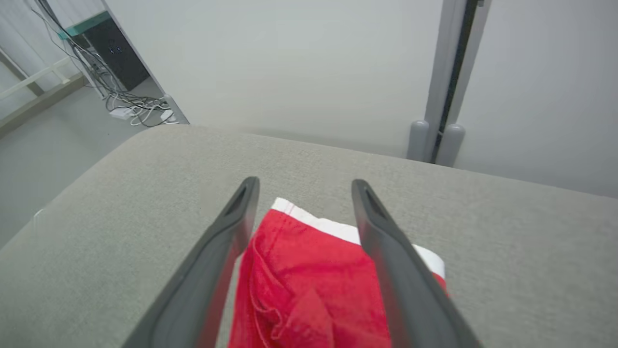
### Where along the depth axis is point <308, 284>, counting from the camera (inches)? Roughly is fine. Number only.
7

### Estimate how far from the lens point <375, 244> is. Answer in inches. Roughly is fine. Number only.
3

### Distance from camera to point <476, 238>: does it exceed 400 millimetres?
No

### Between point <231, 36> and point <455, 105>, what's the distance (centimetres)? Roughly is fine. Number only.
57

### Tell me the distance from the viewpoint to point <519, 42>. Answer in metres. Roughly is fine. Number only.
0.36

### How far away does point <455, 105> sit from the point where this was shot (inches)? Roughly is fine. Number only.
19

